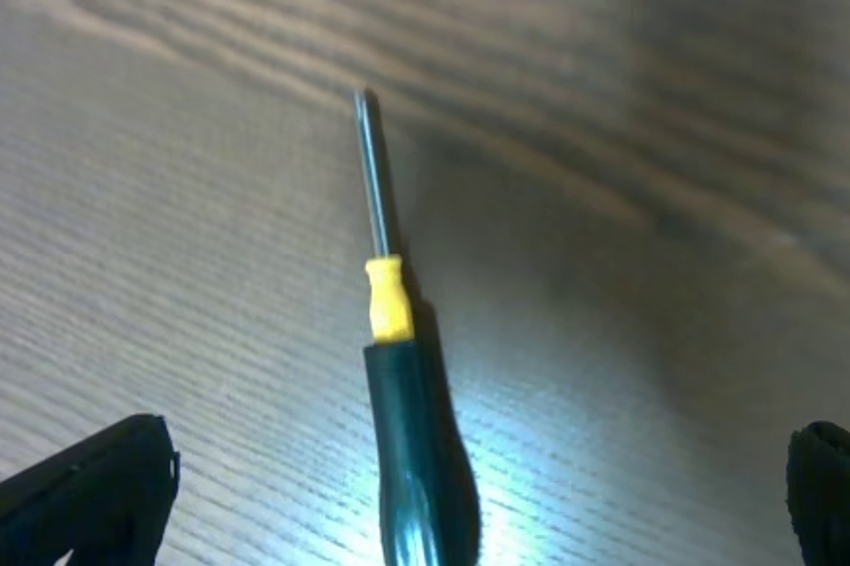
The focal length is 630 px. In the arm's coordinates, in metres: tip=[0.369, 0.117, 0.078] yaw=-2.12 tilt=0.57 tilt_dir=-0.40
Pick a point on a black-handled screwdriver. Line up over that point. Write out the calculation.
Black-handled screwdriver: pixel (415, 524)
Going straight down, the gripper lands at: (507, 381)
Error right in the picture ≈ -0.023 m
Error up in the picture ≈ -0.035 m
Picture right, in the arm's axes = (cos(yaw), sin(yaw)) = (cos(-2.12), sin(-2.12)) = (-0.522, -0.853)
Picture up, in the arm's axes = (-sin(yaw), cos(yaw)) = (0.853, -0.522)
Move = error right × picture right + error up × picture up = -0.023 × (-0.522, -0.853) + (-0.035) × (0.853, -0.522) = (-0.018, 0.038) m
Target = tip + move = (0.369, 0.117) + (-0.018, 0.038) = (0.351, 0.155) m
Length of the move = √((-0.018)² + 0.038²) = 0.042 m
Lined up already (within 0.02 m)? 0.042 ≥ 0.02, so no
